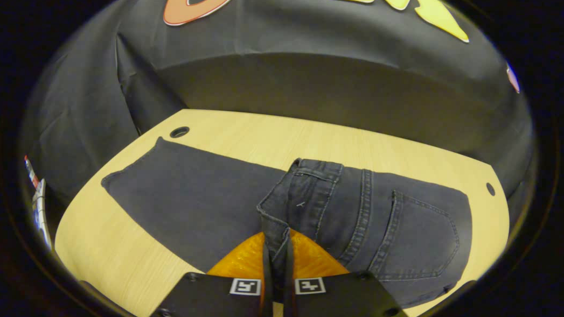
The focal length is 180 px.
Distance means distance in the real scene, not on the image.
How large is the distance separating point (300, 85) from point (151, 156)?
357 millimetres

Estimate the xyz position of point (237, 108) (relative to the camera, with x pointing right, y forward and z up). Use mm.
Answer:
(-121, 446, 156)

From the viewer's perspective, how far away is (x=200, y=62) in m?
0.33

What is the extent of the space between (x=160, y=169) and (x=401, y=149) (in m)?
0.48

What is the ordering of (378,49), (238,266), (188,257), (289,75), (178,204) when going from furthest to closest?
(289,75) → (378,49) → (178,204) → (188,257) → (238,266)

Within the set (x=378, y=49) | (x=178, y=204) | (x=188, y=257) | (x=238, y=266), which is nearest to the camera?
(x=238, y=266)

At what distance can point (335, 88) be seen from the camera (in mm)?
331

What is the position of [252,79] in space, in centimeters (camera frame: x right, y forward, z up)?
(-6.6, 36.2, 20.8)

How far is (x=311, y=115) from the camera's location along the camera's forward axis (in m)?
0.40

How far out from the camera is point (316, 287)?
5.5 centimetres

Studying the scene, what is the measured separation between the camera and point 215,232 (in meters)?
0.16

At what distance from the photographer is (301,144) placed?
33.1cm

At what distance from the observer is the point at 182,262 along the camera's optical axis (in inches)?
5.12

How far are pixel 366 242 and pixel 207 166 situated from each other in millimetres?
244

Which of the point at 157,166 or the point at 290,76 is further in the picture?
the point at 290,76

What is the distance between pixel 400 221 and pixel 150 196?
329mm

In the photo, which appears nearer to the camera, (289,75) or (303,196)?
(303,196)

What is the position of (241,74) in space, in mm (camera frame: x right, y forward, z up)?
(-92, 354, 224)

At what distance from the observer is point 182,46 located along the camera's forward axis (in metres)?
0.28

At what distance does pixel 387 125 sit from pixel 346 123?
102 mm

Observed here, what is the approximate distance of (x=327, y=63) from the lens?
29.3cm

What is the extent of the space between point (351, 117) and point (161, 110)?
1.972ft

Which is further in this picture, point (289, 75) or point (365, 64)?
point (289, 75)
